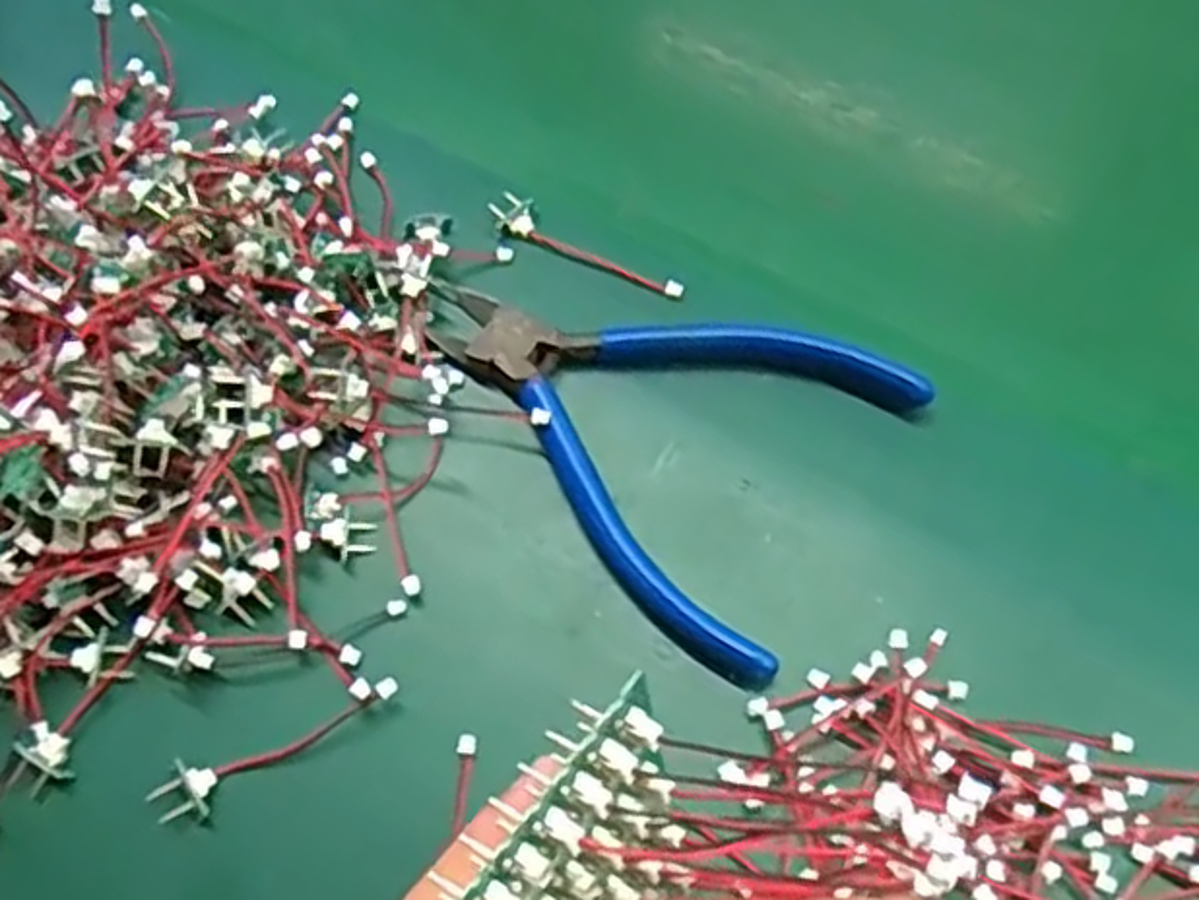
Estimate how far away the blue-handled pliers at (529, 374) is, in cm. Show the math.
Opposite edges: (442, 284), (767, 686)
True span across the line of sight: about 15.3 cm
Span in pixels = sqrt((767 - 442)^2 + (686 - 284)^2) = 517 px
Focal length: about 1170 px
Depth = focal length * true span / span in pixels = 1170 * 15.3 / 517 = 34.6 cm
